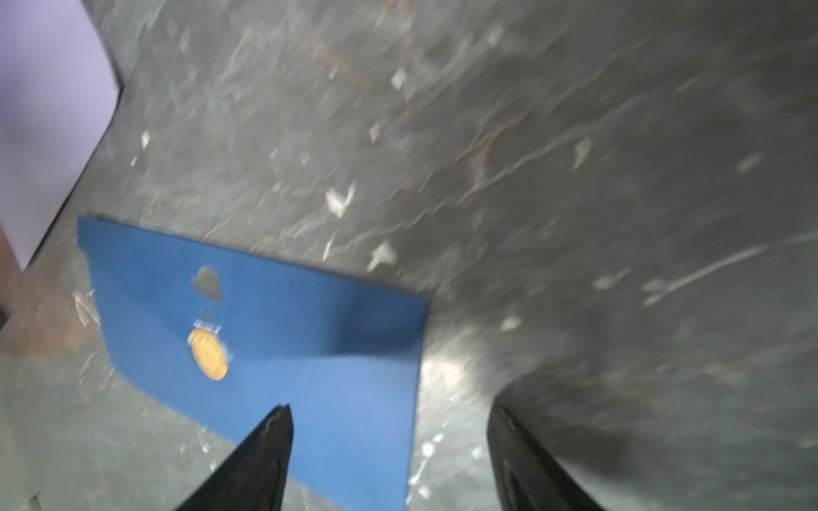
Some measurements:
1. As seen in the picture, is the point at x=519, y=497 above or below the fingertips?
In the picture, the point at x=519, y=497 is below the fingertips.
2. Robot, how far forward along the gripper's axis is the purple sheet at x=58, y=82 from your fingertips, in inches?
About 4.5 in along the axis.
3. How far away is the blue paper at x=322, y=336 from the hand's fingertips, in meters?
The fingertips are 0.043 m from the blue paper at x=322, y=336.
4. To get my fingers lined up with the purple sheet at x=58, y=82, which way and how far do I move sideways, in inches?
Close to 7.2 in left.
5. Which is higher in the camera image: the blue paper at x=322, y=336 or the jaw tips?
In the camera image, the blue paper at x=322, y=336 appears higher than the jaw tips.
